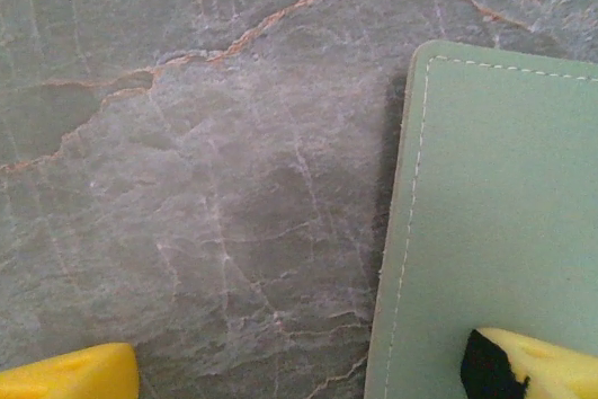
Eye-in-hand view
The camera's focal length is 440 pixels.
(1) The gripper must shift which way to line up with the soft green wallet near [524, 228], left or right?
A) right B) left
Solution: A
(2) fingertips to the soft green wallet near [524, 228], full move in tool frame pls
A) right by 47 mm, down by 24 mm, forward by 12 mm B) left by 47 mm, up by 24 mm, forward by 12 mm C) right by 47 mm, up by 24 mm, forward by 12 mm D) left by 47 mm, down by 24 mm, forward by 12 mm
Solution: C
